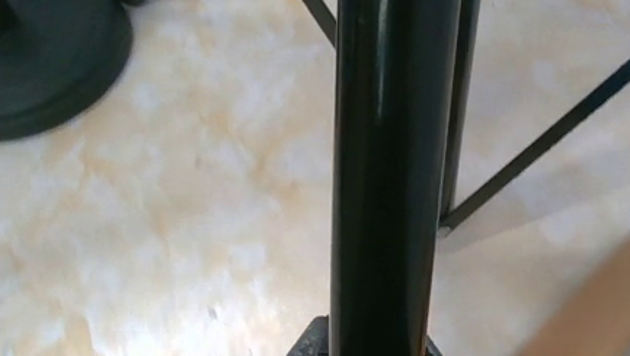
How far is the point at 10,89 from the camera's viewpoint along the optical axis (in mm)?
313

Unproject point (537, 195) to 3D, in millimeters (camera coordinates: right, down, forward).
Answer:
(96, 7, 263)

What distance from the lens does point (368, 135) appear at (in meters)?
0.08

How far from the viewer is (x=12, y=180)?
0.30 m

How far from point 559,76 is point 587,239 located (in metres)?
0.09

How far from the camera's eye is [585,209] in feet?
0.84

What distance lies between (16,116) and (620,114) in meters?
0.28

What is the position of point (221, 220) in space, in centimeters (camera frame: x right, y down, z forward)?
(-3.9, 1.9, 27.6)

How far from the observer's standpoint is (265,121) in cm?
30.4

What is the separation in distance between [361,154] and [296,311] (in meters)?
0.18

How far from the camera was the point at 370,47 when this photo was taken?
74 mm

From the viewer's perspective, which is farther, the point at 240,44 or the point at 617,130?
the point at 240,44

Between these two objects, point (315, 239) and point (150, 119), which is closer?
point (315, 239)

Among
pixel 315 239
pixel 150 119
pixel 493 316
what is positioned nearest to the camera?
pixel 493 316

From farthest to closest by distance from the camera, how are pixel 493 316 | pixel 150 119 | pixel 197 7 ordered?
pixel 197 7, pixel 150 119, pixel 493 316

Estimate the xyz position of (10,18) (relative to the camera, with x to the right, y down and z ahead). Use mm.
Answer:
(-144, -75, 329)

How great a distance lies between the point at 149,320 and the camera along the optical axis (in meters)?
0.25

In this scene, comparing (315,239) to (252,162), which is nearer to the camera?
(315,239)

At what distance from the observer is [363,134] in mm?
78

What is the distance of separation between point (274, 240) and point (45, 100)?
131 millimetres

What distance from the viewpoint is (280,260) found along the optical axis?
0.857 feet

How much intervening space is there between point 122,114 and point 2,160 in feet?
0.19

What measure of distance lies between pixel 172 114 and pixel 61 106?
1.99 inches
